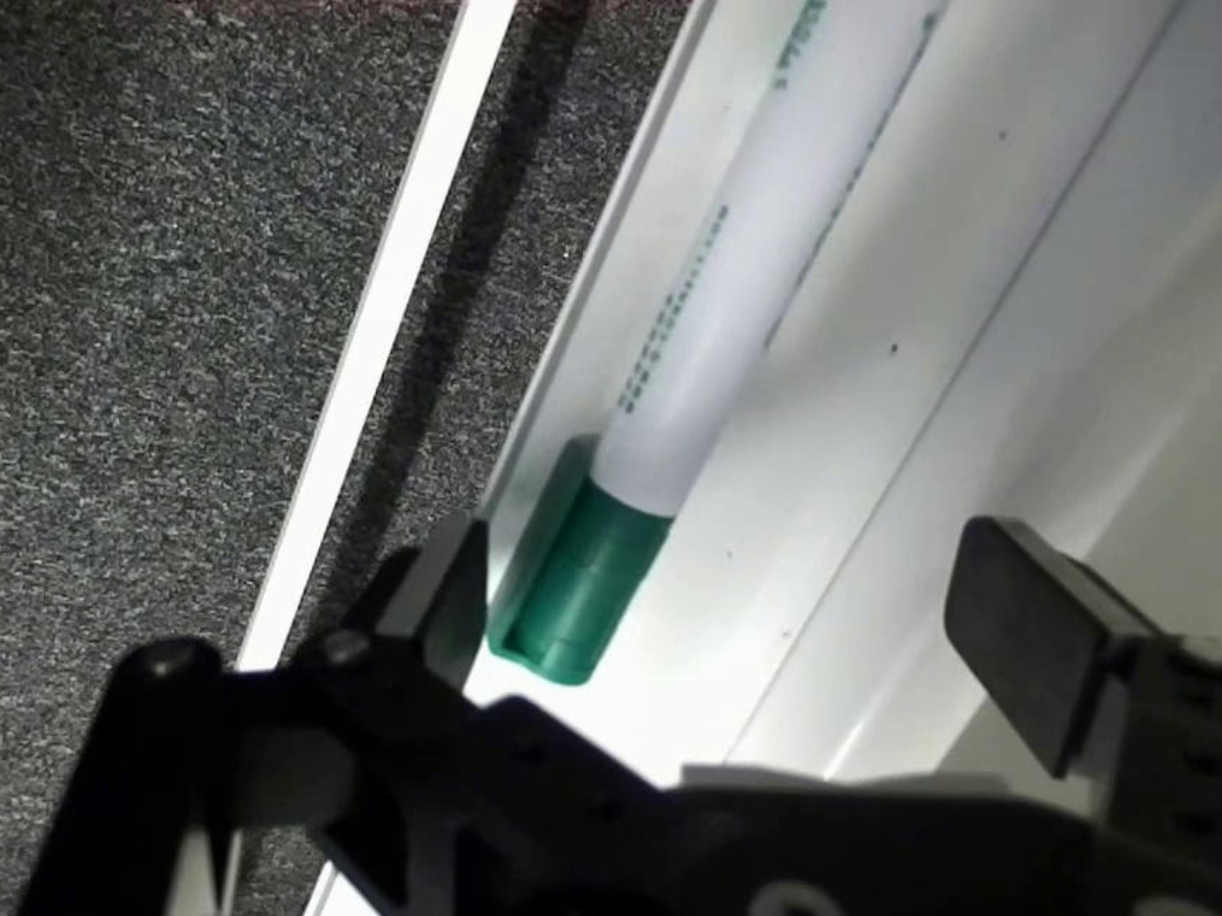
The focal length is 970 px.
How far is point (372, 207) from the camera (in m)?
0.780
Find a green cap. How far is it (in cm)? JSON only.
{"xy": [606, 543], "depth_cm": 15.4}
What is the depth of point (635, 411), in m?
0.148
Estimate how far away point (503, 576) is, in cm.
16.9
